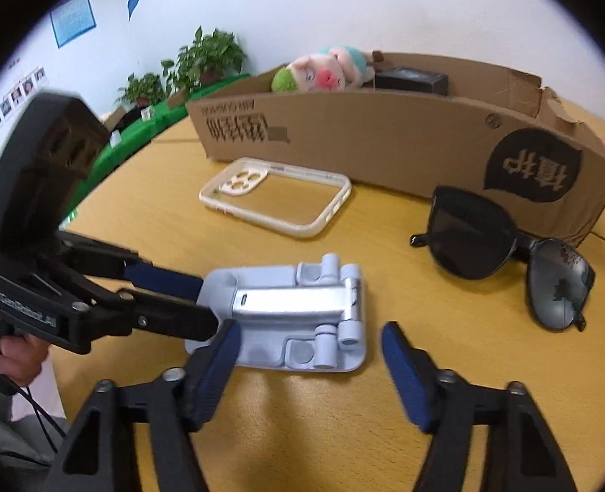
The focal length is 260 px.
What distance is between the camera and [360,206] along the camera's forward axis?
0.200m

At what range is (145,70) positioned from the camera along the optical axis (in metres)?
1.521

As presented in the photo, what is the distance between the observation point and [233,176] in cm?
27.8

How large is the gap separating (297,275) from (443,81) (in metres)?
0.399

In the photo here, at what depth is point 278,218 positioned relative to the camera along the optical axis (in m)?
0.211

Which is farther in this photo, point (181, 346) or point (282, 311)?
point (181, 346)

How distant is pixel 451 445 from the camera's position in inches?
1.63

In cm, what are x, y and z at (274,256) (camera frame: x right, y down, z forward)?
(-2.0, 0.7, 18.5)

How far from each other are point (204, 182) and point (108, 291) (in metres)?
0.234

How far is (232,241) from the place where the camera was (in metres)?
0.207

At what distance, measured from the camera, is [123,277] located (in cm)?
14.3

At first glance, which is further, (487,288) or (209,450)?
(487,288)

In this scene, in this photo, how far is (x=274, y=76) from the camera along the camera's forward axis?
0.348 m

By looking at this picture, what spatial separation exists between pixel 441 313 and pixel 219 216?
0.203m

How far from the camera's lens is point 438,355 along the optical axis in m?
0.112

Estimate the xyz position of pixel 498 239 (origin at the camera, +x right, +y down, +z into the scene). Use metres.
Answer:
(0.111, -0.005, 0.115)

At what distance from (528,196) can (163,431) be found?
0.717 ft

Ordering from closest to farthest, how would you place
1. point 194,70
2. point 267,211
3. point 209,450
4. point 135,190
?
point 209,450 < point 267,211 < point 135,190 < point 194,70

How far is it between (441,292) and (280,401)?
0.110 metres

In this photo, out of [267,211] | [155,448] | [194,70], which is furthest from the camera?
[194,70]

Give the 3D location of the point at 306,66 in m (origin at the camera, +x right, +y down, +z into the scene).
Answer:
(0.003, -0.266, 0.316)

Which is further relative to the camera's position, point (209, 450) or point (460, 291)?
point (460, 291)

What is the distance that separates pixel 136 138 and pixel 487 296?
3.817ft
